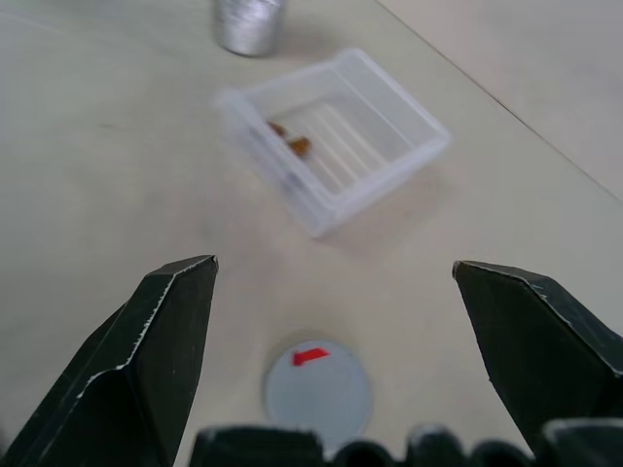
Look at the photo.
**Question:** What's the depth to the surface at (340, 363)?
**Answer:** Approximately 7.7 in

**Question:** What distance separates the surface at (339, 281) from the camera?
**Answer:** Approximately 8.7 in

**Question:** which of the surface at (398, 176) and the surface at (548, 349) does the camera see from farther away
**Answer:** The surface at (398, 176)

**Question:** Is the surface at (322, 216) further away from the camera than the surface at (311, 129)?
**Answer:** Nope

**Question:** Estimate the true distance between the surface at (398, 176) and the surface at (322, 216).
**Answer:** Approximately 2.4 in

**Question:** Could you estimate how far the surface at (343, 320) is from the camera?
**Answer:** Approximately 8.2 in

**Question:** Give me the direct distance from the surface at (548, 349) to the surface at (339, 281).
**Answer:** Approximately 6.1 in

